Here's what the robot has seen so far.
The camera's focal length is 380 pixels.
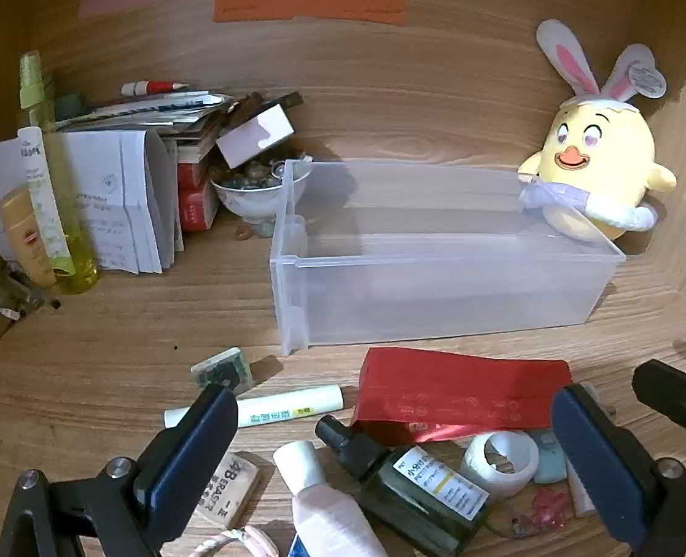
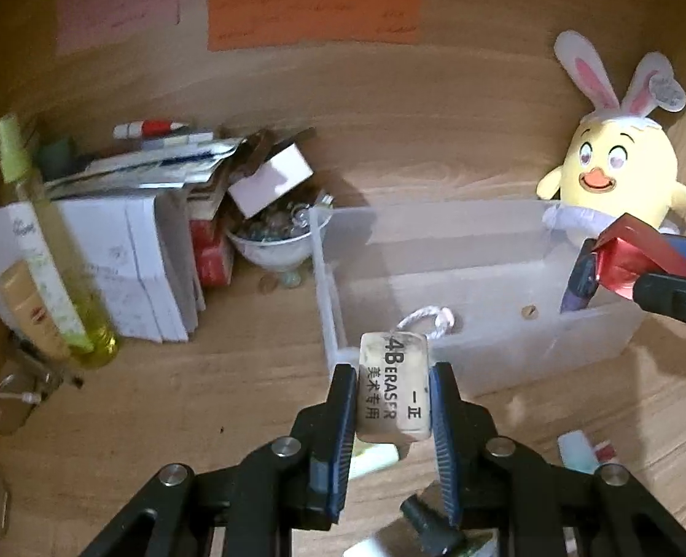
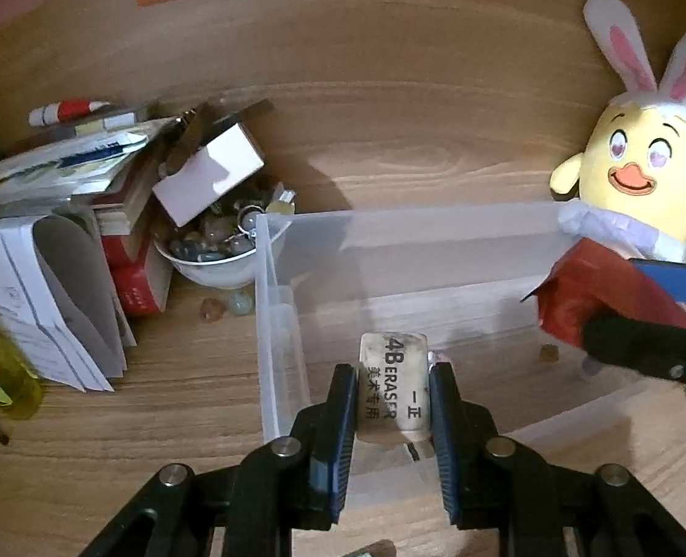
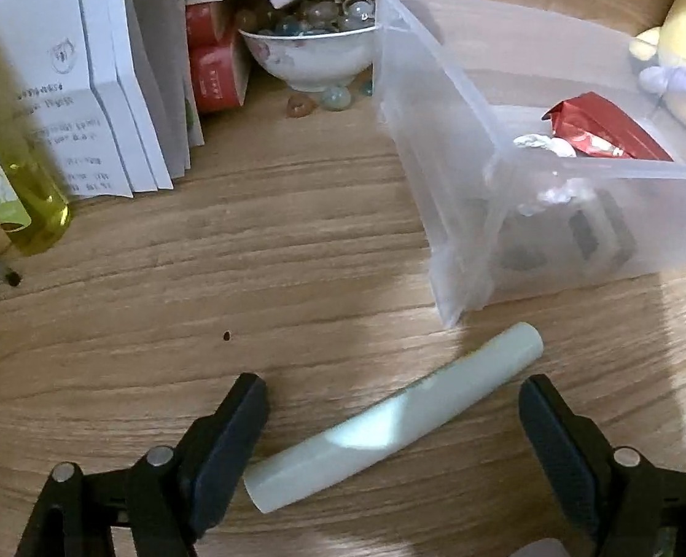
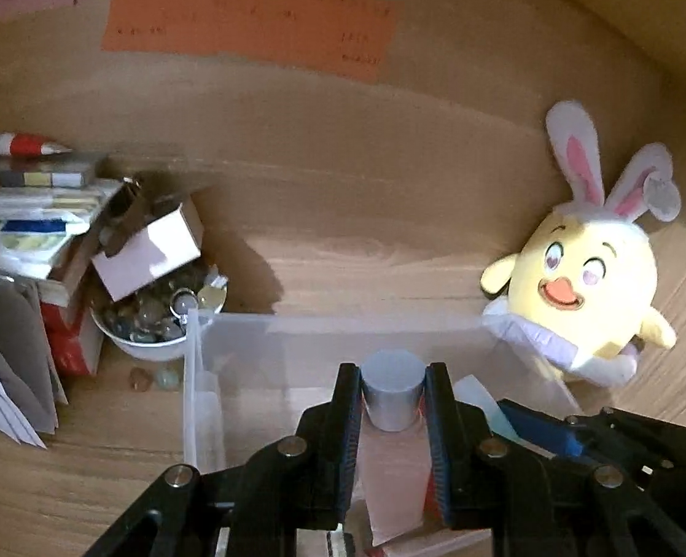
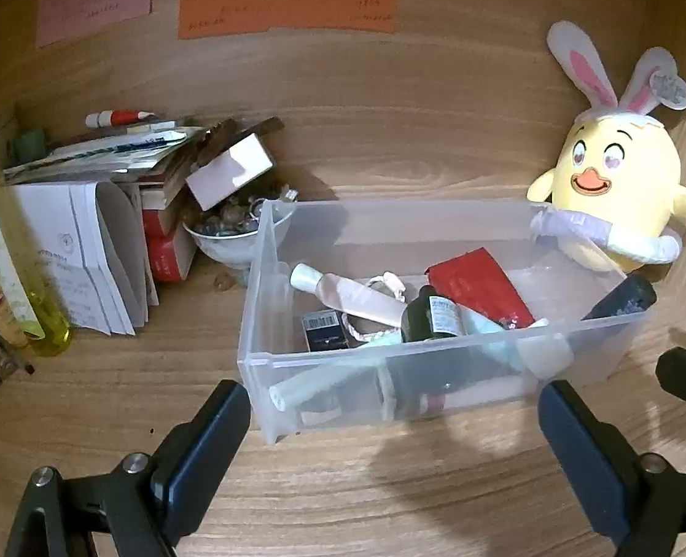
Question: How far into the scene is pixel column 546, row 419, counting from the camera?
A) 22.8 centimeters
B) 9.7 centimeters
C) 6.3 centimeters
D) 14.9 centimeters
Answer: B

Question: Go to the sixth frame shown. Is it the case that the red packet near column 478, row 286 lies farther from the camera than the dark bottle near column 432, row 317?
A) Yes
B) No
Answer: A

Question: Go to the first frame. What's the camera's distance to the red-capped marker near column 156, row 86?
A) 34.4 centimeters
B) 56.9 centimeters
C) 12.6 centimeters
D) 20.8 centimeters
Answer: A

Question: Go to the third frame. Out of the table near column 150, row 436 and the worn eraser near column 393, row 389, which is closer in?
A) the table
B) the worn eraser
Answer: B

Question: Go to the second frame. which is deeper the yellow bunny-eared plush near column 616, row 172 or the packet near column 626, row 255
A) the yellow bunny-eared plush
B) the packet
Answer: A

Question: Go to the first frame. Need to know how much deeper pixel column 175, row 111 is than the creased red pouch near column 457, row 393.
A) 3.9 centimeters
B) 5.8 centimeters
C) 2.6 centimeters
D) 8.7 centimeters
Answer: D

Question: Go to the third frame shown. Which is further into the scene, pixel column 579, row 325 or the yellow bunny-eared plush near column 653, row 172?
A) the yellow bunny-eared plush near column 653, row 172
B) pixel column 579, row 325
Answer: A

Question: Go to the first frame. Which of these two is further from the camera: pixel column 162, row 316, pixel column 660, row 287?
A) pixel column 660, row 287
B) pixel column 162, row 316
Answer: A

